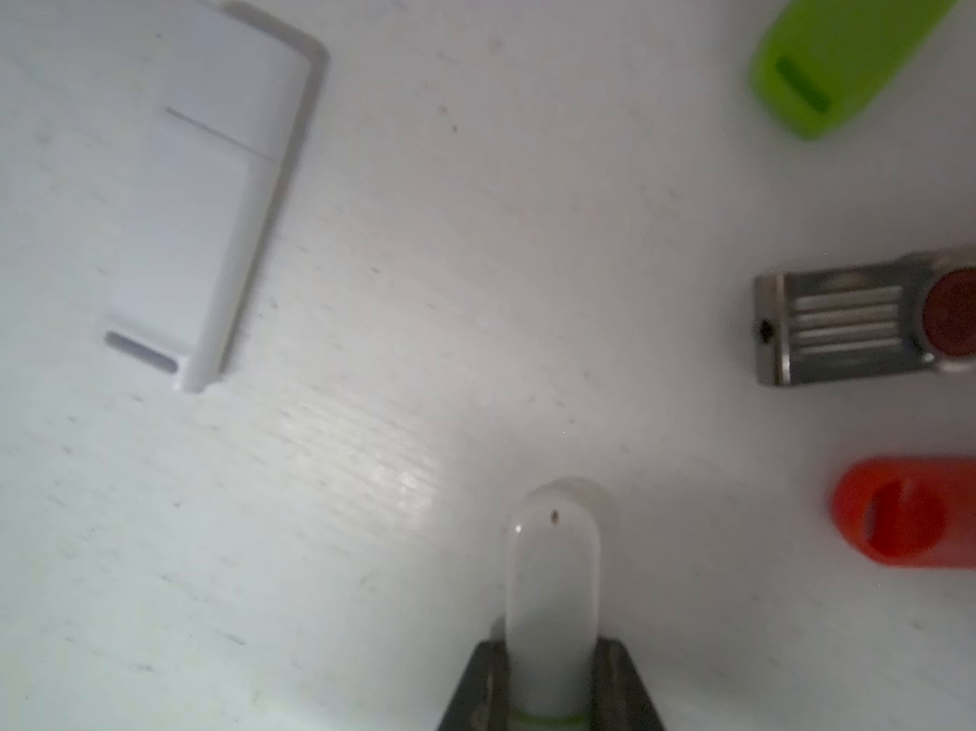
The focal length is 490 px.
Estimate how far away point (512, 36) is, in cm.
7.6
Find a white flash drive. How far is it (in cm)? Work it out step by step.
Location: (235, 84)
Edges: (138, 183), (265, 217)
Apparent span = √((265 − 138)² + (217 − 183)²) = 131 px
Actual span ≈ 2.1 cm
Distance = focal length × actual span ÷ apparent span = 490 × 2.1 ÷ 131 = 7.9 cm
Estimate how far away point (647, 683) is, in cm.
9.5
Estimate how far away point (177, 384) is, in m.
0.084
